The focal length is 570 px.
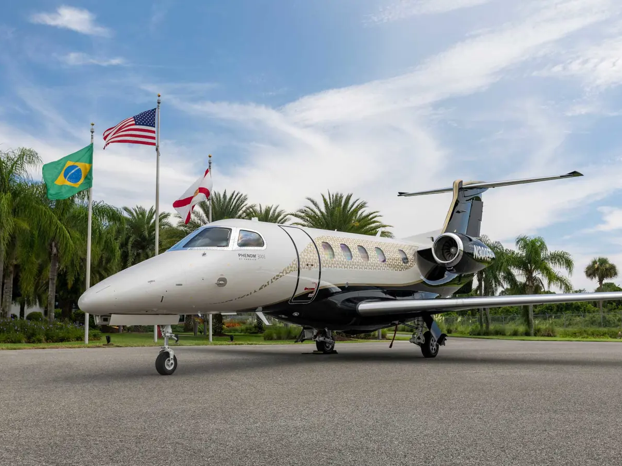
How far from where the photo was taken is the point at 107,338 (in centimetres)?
1987

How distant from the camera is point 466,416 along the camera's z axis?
588cm

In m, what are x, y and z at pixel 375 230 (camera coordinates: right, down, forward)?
(3.94, -0.14, 35.25)

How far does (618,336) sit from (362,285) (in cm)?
2743

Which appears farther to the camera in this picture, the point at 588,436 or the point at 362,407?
the point at 362,407

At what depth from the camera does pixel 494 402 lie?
679 centimetres

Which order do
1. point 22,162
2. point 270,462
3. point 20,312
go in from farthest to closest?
point 20,312 > point 22,162 > point 270,462

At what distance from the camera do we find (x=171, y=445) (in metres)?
4.56

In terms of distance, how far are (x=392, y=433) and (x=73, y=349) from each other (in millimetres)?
15774

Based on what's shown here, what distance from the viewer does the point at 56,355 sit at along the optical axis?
14.8 meters

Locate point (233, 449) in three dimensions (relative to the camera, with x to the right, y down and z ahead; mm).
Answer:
(-604, 1690, 4441)

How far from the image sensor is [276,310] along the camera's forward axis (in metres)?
12.7

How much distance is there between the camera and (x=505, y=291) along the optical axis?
41.2 metres

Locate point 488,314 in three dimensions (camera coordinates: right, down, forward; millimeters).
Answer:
(12716, 5816, 41127)

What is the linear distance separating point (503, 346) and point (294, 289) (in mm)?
13332

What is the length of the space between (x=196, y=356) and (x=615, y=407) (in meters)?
10.4

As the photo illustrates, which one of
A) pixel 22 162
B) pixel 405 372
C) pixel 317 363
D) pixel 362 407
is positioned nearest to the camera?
pixel 362 407

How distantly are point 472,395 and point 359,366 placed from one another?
179 inches

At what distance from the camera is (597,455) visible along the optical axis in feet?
14.1

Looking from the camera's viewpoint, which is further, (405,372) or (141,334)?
(141,334)

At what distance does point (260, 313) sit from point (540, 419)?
314 inches

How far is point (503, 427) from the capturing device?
5.28 metres

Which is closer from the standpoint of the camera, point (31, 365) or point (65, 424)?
point (65, 424)
